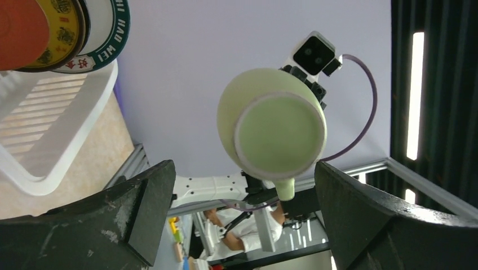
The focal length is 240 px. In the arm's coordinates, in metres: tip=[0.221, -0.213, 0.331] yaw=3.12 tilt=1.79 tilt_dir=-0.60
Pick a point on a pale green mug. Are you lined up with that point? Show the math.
Pale green mug: at (271, 119)
Where the gripper would land, going straight down: (243, 166)
Offset right in the picture ≈ -0.022 m (measured in the arm's xy plane; from this camera angle, the point appears right of the landing spot)
Offset up in the picture ≈ -0.010 m (measured in the arm's xy plane; from this camera angle, the point appears above the landing spot)
Picture right, in the arm's axes = (cos(yaw), sin(yaw)) = (cos(3.12), sin(3.12)) = (-1.000, 0.022)
Picture up, in the arm's axes = (-sin(yaw), cos(yaw)) = (-0.022, -1.000)
Move = offset right × picture right + offset up × picture up = -0.022 × (-1.000, 0.022) + (-0.010) × (-0.022, -1.000) = (0.022, 0.010) m
New position = tip + move = (0.221, -0.213) + (0.022, 0.010) = (0.243, -0.203) m
Distance to move = √(0.022² + 0.010²) = 0.024 m
Lined up (within 0.02 m)? 0.024 ≥ 0.02, so no
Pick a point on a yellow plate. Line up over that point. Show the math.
Yellow plate: at (63, 11)
Where the gripper would land, going straight down: (243, 166)
Offset right in the picture ≈ -0.264 m
Offset up in the picture ≈ 0.148 m
Picture right, in the arm's axes = (cos(yaw), sin(yaw)) = (cos(3.12), sin(3.12)) = (-1.000, 0.022)
Picture up, in the arm's axes = (-sin(yaw), cos(yaw)) = (-0.022, -1.000)
Move = offset right × picture right + offset up × picture up = -0.264 × (-1.000, 0.022) + 0.148 × (-0.022, -1.000) = (0.261, -0.154) m
New position = tip + move = (0.221, -0.213) + (0.261, -0.154) = (0.482, -0.367) m
Distance to move = √(0.261² + (-0.154)²) = 0.303 m
Already lined up (within 0.02 m)? 0.303 ≥ 0.02, so no
